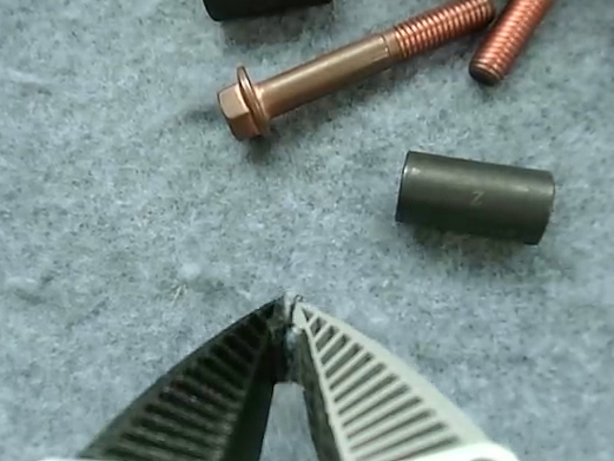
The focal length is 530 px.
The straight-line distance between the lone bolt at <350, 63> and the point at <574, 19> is 6.0 cm.
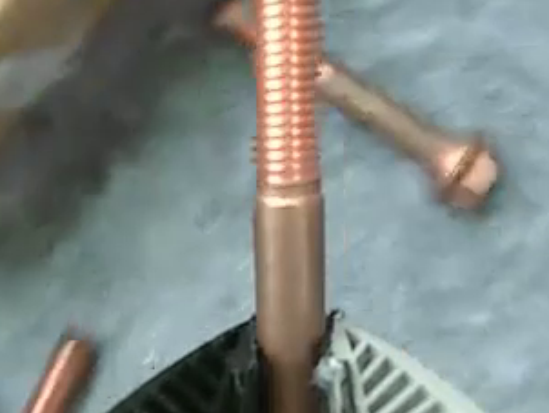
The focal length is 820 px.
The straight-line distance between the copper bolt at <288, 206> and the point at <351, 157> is 8.4 cm.
